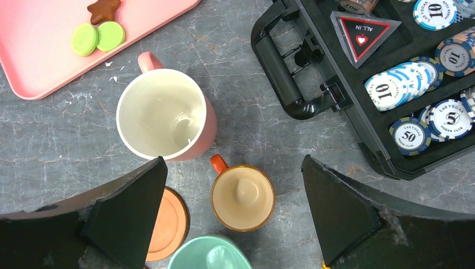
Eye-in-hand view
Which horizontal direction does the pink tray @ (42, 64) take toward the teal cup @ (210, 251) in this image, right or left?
right

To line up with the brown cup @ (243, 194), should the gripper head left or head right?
right

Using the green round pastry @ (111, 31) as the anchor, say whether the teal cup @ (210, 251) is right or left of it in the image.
right

